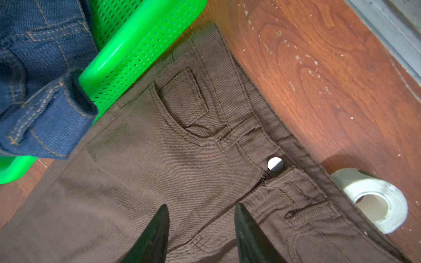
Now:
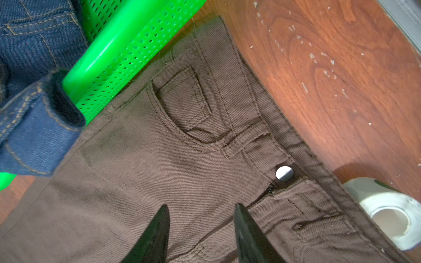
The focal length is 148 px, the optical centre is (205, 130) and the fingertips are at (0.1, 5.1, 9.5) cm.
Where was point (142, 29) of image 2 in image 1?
[147, 35]
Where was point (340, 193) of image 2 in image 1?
[326, 181]
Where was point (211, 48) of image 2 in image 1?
[207, 51]
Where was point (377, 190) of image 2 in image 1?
[359, 177]
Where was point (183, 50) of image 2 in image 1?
[182, 54]
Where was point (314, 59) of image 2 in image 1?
[300, 60]
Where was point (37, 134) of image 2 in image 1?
[58, 120]
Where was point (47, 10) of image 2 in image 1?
[63, 20]
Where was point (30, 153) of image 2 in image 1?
[51, 136]
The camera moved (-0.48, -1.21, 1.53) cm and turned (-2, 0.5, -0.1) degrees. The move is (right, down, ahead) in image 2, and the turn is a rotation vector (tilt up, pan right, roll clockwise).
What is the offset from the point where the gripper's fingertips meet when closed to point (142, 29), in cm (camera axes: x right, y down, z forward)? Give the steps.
Match in image 1: (147, 35)
Lens distortion: small
Without the rotation = (147, 35) rotated by (2, -0.5, 0.1) degrees = (144, 27)
Disparity in x = 144 - 142 = 2 px, too small to triangulate
Depth by eye ≈ 11.7 cm
Right of the camera ≈ -5.0 cm
Down from the camera ≈ -7.4 cm
Offset = (right, down, depth) - fingertips = (-5.0, -7.4, 11.7) - (0.1, 5.1, 9.5) = (-5.1, -12.5, 2.2) cm
Between the fingers? no
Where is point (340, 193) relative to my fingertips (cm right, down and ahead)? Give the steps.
Match in image 1: (326, 181)
Lens distortion: small
Without the rotation = (326, 181) rotated by (2, -0.5, 0.1) degrees = (322, 175)
Disparity in x = 322 - 340 = -18 px
Pixels from centre = 322 - 205 = 117 px
Depth = (focal length * move right - pixels from centre * move ahead) / disparity = (148 * (-0.48) - 117 * 1.53) / (-18) = (-71.04 - 179.01) / (-18) = -250.05 / (-18) = 13.9 cm
Right of the camera ≈ 12.7 cm
Down from the camera ≈ 5.6 cm
Offset = (right, down, depth) - fingertips = (12.7, 5.6, 13.9) - (0.1, 5.1, 9.5) = (12.6, 0.5, 4.4) cm
Between the fingers? no
